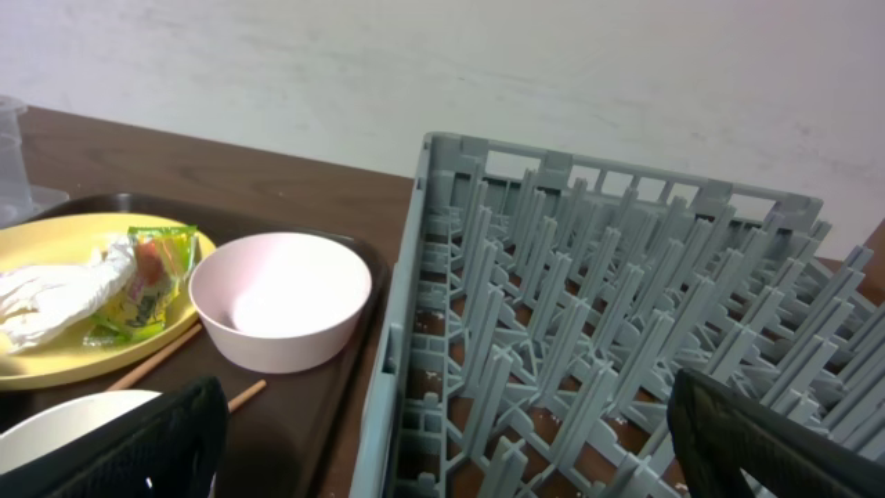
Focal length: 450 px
Prompt: To reach the wrapper from the image centre, should the gripper move away from or towards the image's right edge?
Response: Away from.

Prompt: After mirroring the image top-to-bottom, on which side of the gripper, right or left, would the wrapper sit?
Response: Left.

